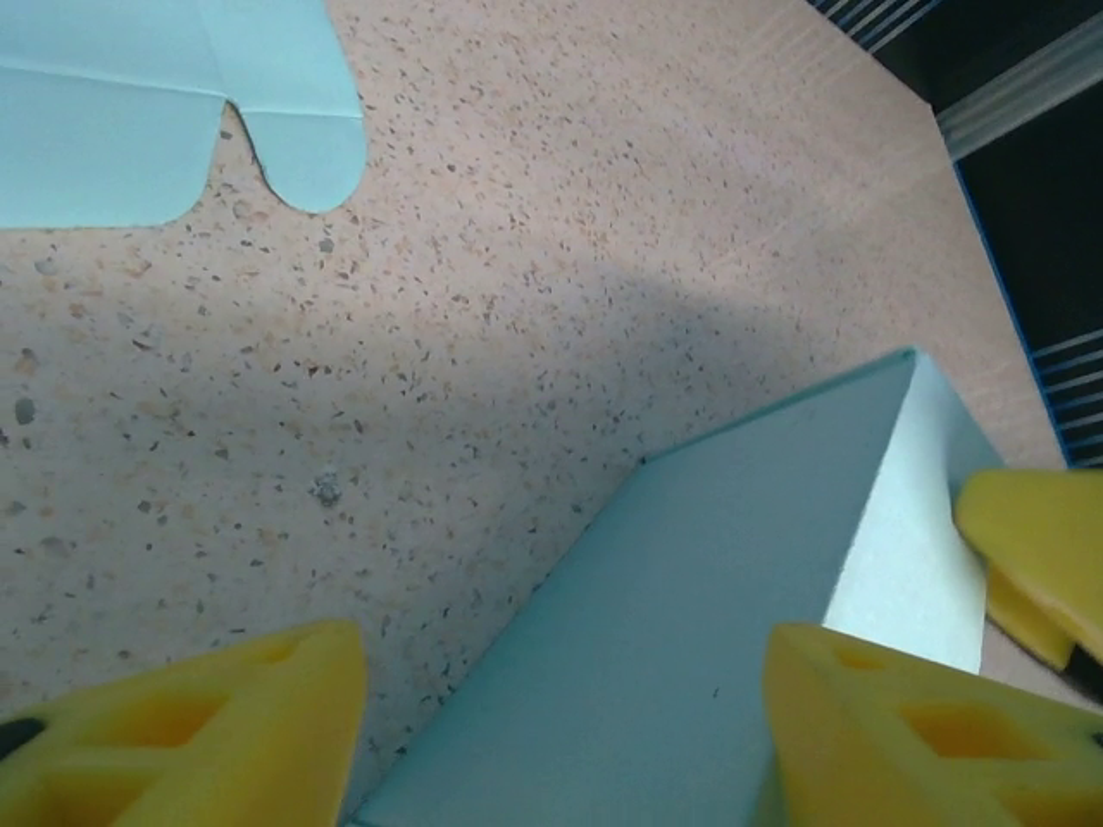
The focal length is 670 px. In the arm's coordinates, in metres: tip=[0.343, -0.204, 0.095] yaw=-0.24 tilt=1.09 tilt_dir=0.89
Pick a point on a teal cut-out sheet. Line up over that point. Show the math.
Teal cut-out sheet: pixel (116, 87)
Spot straight below the gripper: (327, 688)
Error right in the picture ≈ -0.078 m
Error up in the picture ≈ 0.135 m
Picture right, in the arm's axes = (cos(yaw), sin(yaw)) = (cos(-0.24), sin(-0.24)) = (0.971, -0.238)
Picture up, in the arm's axes = (-sin(yaw), cos(yaw)) = (0.238, 0.971)
Move = error right × picture right + error up × picture up = -0.078 × (0.971, -0.238) + 0.135 × (0.238, 0.971) = (-0.044, 0.150) m
New position = tip + move = (0.343, -0.204) + (-0.044, 0.150) = (0.299, -0.054) m
Length of the move = √((-0.044)² + 0.150²) = 0.156 m
Lined up already (within 0.02 m)? 0.156 ≥ 0.02, so no
